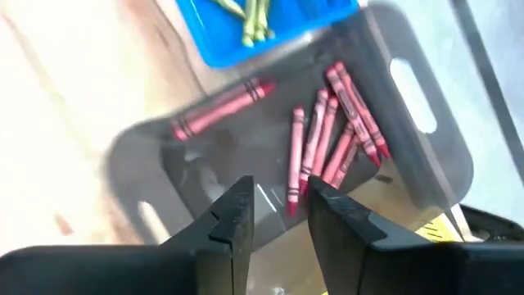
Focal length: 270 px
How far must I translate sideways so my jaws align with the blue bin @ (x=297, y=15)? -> 0.021 m right
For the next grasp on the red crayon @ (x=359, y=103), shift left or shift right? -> Right
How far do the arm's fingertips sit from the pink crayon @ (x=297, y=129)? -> About 0.124 m
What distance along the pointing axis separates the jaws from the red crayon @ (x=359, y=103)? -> About 0.130 m
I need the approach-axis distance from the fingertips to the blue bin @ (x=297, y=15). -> About 0.157 m
